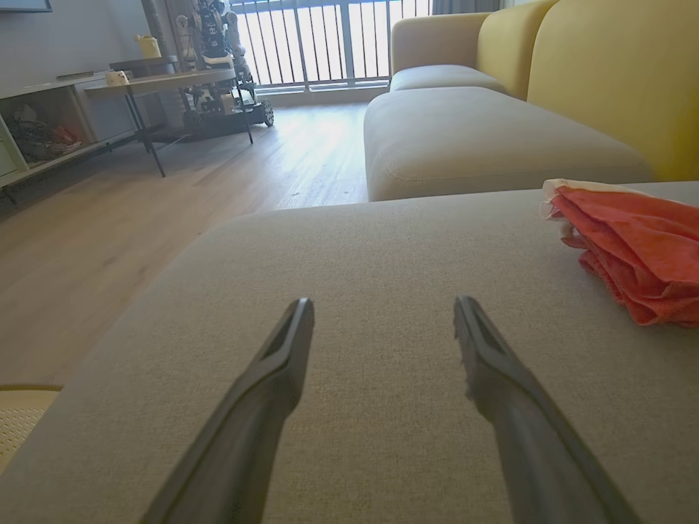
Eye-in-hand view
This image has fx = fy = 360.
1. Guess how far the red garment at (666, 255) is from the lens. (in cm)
Approximately 21.5 cm.
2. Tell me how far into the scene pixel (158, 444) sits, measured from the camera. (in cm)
Approximately 22.2 cm.
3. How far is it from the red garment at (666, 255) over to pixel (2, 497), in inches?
Approximately 18.0 in.
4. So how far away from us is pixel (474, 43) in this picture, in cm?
Approximately 251.8 cm.
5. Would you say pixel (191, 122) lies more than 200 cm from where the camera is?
Yes.
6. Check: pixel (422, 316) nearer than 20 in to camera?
Yes.
